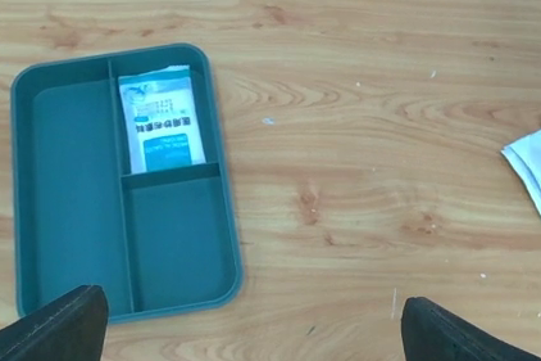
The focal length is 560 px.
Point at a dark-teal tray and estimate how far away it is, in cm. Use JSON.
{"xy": [73, 180], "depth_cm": 43.5}
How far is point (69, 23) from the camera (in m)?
0.482
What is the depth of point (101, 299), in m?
0.149
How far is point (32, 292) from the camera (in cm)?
39.8
